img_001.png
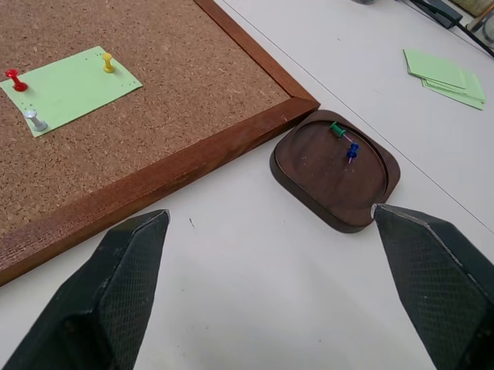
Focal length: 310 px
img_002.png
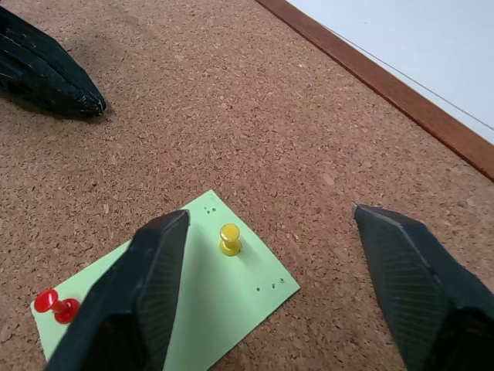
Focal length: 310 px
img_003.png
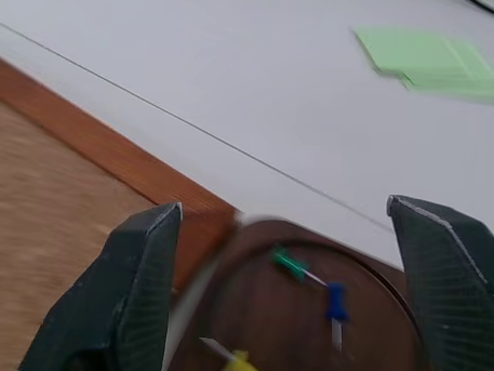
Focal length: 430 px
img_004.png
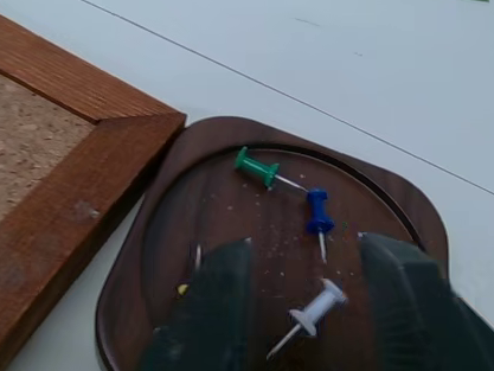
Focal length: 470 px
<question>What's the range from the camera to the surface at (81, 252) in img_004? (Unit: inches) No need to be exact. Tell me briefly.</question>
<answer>That's 5 inches.</answer>
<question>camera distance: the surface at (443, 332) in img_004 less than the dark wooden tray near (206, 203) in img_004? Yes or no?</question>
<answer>yes</answer>
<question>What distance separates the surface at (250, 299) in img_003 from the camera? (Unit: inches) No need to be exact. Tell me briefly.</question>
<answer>About 6 inches.</answer>
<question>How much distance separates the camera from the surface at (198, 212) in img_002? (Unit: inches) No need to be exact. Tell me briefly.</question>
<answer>The camera is 5 inches from the surface at (198, 212) in img_002.</answer>
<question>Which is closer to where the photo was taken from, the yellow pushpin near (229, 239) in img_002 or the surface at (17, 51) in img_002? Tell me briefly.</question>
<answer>Pretty sure it's the yellow pushpin near (229, 239) in img_002.</answer>
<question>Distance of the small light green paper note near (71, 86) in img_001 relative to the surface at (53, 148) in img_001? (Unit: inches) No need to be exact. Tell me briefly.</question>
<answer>That's roughly 2 inches.</answer>
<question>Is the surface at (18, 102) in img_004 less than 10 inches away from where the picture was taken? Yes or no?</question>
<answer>yes</answer>
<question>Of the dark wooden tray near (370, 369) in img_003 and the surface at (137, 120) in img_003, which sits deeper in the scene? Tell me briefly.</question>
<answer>The surface at (137, 120) in img_003, I'd say.</answer>
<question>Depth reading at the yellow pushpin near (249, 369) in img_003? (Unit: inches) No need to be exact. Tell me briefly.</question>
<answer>6 inches, roughly.</answer>
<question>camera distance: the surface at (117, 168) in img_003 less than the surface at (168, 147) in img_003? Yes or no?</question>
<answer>yes</answer>
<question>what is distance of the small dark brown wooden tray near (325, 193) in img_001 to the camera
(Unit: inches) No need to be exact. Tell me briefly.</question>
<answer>Looks like 9 inches.</answer>
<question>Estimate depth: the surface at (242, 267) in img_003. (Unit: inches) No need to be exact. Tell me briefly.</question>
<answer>I'd estimate 7 inches.</answer>
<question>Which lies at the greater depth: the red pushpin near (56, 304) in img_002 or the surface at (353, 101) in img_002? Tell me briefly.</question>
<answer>The surface at (353, 101) in img_002 is deeper.</answer>
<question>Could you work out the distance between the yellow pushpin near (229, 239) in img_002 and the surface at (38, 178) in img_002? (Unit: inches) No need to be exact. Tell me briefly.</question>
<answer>About 4 inches apart.</answer>
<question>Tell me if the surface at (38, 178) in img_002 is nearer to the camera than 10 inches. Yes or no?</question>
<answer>yes</answer>
